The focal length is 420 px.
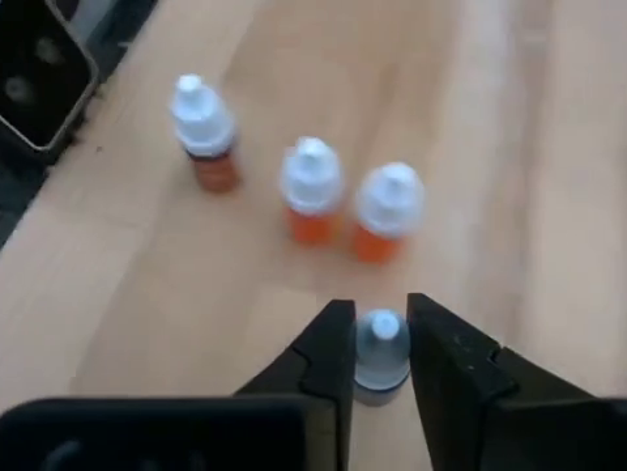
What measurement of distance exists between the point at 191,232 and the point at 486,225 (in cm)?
11.0

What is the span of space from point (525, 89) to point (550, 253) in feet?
0.258

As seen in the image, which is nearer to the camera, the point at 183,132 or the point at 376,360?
the point at 376,360

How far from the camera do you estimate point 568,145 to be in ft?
0.567

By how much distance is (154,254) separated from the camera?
0.503 ft

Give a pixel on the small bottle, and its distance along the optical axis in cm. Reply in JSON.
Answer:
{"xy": [379, 352], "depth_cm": 9.6}

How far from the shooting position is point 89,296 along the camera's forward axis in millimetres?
147

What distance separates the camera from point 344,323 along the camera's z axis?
0.284 ft

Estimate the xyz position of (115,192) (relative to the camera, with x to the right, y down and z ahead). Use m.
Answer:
(-0.074, -0.016, 0.163)

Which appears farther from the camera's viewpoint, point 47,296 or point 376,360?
point 47,296

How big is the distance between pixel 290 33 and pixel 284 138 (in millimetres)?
57

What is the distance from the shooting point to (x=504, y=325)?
0.142 meters

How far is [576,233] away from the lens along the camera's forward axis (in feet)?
0.513

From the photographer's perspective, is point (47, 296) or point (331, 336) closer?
point (331, 336)

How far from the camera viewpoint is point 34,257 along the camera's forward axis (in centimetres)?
15.3

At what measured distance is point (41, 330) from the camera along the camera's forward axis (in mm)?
143

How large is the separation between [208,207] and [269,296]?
4.2 cm

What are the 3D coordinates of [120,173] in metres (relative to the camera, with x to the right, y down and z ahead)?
(-0.073, -0.024, 0.166)
